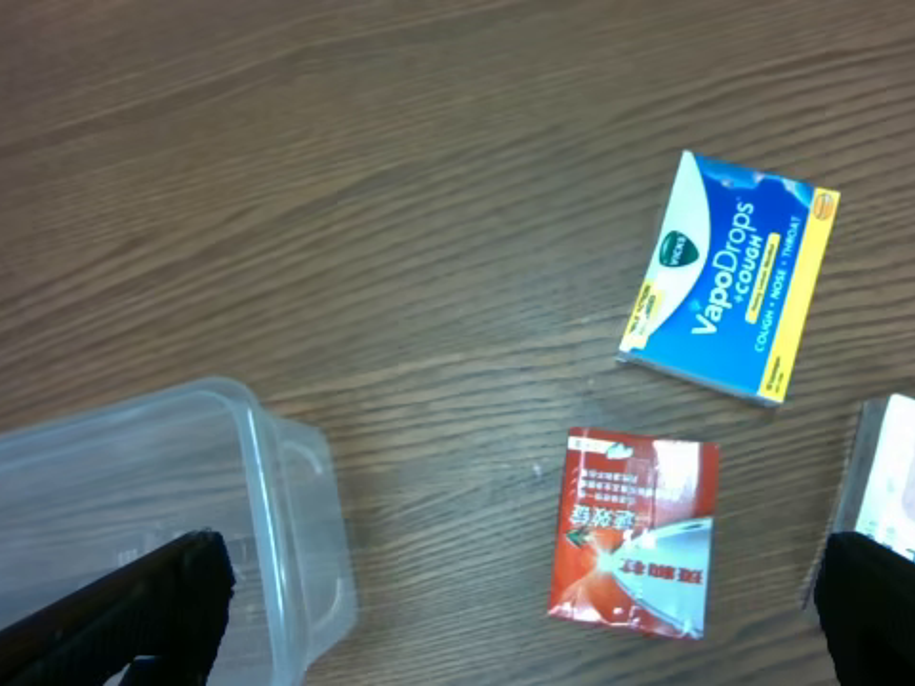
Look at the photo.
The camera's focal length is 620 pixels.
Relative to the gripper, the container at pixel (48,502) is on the left.
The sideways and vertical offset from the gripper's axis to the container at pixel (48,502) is 11 in left and 6 in down.
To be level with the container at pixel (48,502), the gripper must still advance 8 in.
